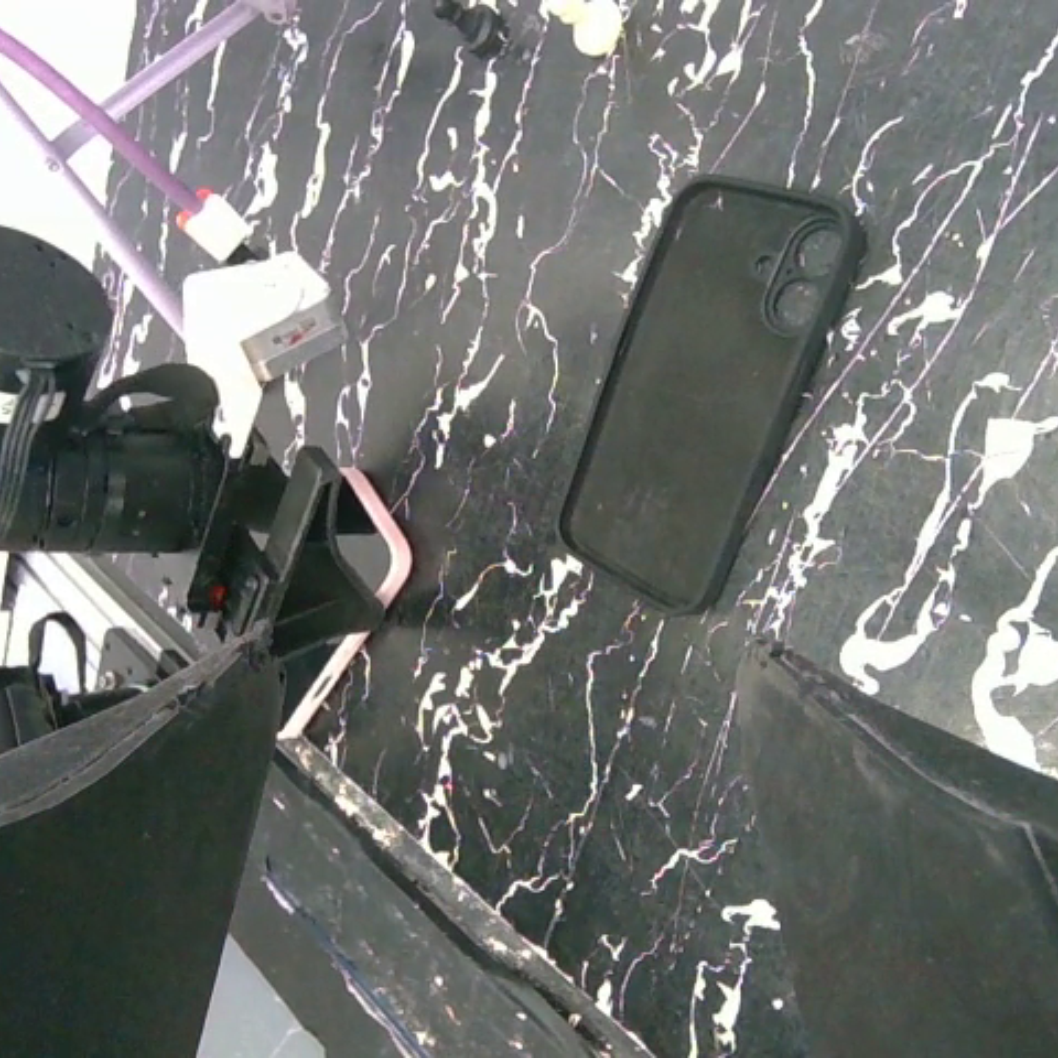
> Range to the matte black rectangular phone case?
~30.4 cm
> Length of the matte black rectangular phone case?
~15.1 cm
